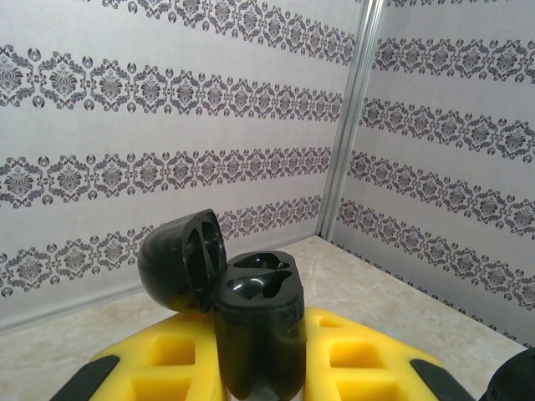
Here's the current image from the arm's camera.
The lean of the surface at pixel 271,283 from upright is 41 deg.
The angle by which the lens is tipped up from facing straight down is 71 deg.
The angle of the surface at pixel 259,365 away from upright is 7 deg.
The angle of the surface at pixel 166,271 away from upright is 19 deg.
